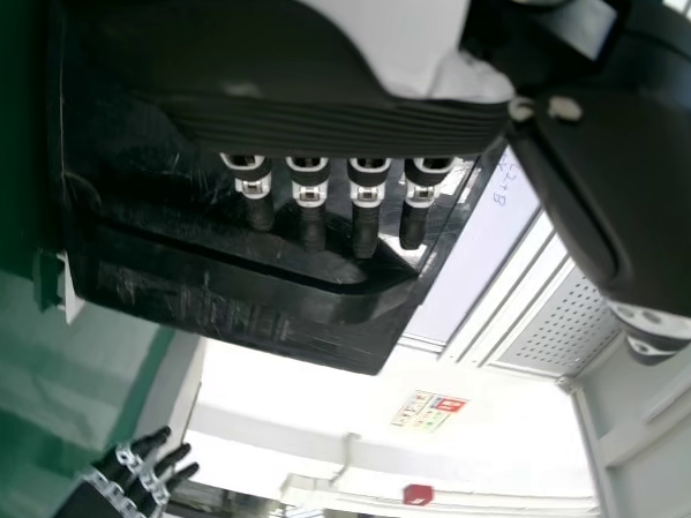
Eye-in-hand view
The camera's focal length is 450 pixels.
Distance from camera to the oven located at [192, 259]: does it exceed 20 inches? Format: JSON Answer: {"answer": false}
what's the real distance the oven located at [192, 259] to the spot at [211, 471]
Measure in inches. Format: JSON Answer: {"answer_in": 58.3}
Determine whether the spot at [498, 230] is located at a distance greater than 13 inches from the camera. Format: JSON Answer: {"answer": true}
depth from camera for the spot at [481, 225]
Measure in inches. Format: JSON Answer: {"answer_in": 28.2}
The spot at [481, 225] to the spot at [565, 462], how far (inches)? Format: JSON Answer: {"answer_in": 44.0}
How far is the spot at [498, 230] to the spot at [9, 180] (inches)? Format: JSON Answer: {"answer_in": 26.7}
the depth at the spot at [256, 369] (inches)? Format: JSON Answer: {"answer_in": 46.1}
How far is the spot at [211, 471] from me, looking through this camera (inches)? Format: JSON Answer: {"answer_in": 56.7}
